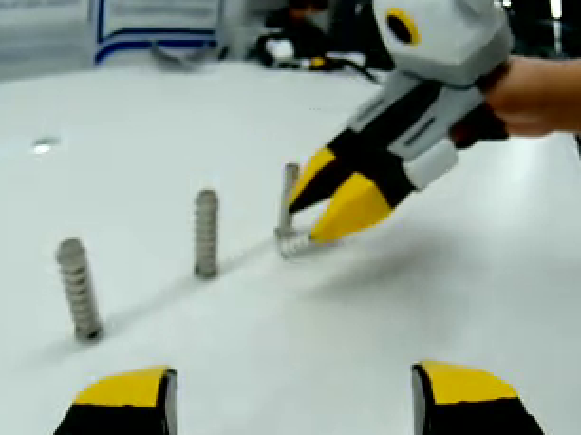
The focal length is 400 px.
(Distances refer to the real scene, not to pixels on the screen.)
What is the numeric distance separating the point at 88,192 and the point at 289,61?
1.103 metres

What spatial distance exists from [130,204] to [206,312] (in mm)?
150

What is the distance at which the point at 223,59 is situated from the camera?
5.245 feet

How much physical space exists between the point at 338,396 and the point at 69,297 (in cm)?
13.9

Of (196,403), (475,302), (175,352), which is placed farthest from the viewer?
(475,302)

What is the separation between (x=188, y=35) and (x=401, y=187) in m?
2.611

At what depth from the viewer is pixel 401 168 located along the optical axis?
0.223 meters

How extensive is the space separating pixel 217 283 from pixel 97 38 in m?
2.264

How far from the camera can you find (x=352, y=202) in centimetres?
22.9

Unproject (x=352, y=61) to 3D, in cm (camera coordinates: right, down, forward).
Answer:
(22.7, -56.5, 138.1)

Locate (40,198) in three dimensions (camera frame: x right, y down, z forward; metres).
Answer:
(-0.224, -0.013, 0.312)

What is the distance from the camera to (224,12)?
2.570 meters

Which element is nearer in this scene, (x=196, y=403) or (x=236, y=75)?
(x=196, y=403)

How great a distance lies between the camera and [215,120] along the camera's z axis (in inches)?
23.56

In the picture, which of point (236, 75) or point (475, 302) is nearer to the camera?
point (475, 302)

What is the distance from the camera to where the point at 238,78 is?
3.373 feet

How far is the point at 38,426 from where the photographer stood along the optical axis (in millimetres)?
135

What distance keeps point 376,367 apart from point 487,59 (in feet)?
0.607

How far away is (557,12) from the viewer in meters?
4.342

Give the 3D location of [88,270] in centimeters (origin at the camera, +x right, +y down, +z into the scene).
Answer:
(-9.6, 2.7, 17.5)

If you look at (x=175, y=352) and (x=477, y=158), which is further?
(x=477, y=158)

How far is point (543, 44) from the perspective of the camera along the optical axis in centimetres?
466.3

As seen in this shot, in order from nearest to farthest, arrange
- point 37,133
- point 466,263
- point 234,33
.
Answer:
1. point 466,263
2. point 37,133
3. point 234,33
